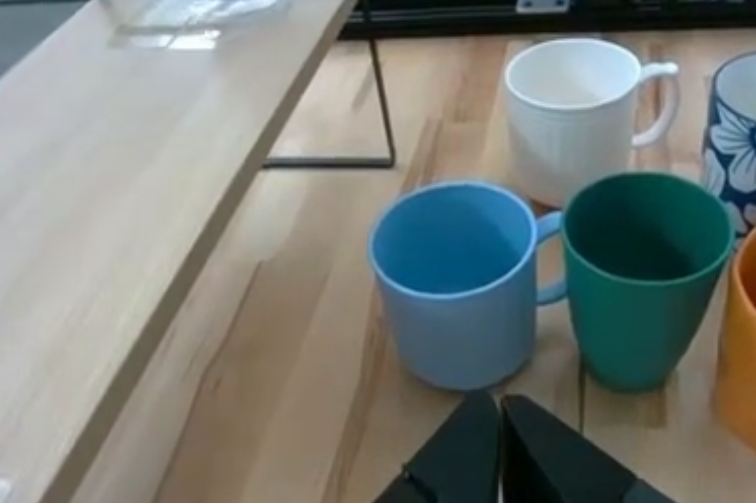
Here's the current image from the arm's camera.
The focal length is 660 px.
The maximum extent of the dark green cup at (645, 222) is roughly 11.8 centimetres.
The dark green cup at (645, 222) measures 7.1 centimetres across.
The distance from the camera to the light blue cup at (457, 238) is 38.7 centimetres.
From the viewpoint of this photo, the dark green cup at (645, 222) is 35.4 centimetres away.
